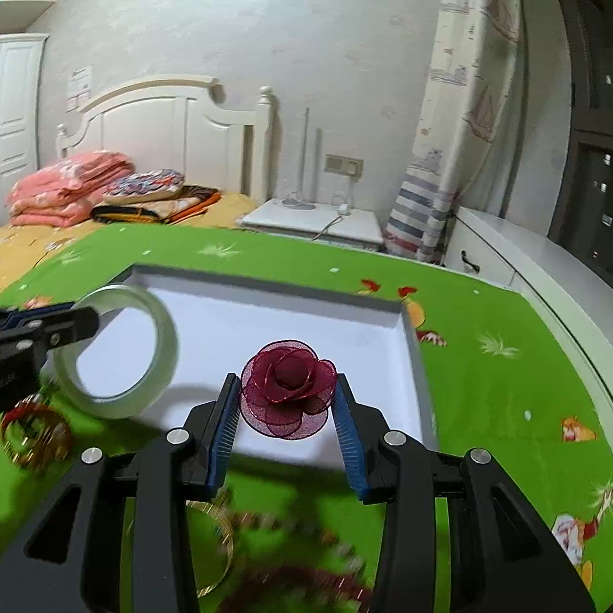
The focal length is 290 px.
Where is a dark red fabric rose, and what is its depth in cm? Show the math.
Location: (288, 386)
Edge pixels: (277, 437), (296, 340)
Apparent size = √((296 − 277)² + (437 − 340)²) = 99 px
Real size ≈ 4.1 cm
Distance from the camera = focal length × real size ÷ apparent size = 290 × 4.1 ÷ 99 = 12.0 cm
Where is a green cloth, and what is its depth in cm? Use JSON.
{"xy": [506, 399], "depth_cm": 20.3}
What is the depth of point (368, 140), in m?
1.12
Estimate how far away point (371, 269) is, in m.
0.39
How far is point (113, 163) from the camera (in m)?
1.22
